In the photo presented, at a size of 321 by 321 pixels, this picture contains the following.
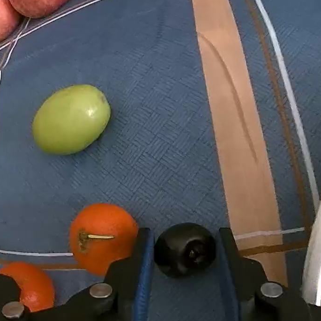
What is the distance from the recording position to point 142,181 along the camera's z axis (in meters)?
0.16

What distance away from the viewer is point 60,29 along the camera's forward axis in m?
0.24

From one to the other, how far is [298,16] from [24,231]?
23.4 centimetres

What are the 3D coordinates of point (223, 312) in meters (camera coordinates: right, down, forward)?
(0.029, 0.072, 0.121)

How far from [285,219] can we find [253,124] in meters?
0.05

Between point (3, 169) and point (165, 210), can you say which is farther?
point (3, 169)

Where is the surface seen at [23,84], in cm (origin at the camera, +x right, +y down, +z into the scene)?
(-12.4, -6.8, 23.1)

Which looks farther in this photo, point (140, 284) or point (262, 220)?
point (262, 220)

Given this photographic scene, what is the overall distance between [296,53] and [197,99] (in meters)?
0.07

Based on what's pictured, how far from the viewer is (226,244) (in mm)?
105

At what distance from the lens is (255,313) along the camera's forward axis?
7.1 centimetres

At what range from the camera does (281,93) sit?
0.472ft

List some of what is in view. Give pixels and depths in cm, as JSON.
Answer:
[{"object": "small dark plum", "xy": [185, 250], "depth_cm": 12.0}, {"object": "green oval fruit", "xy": [71, 118], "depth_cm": 15.7}]

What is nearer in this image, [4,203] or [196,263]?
[196,263]

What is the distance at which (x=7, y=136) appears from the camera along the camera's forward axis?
0.22m

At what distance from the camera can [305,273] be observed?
0.09 metres

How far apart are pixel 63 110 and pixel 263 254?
0.430 ft

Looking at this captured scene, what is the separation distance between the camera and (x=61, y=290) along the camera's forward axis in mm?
154
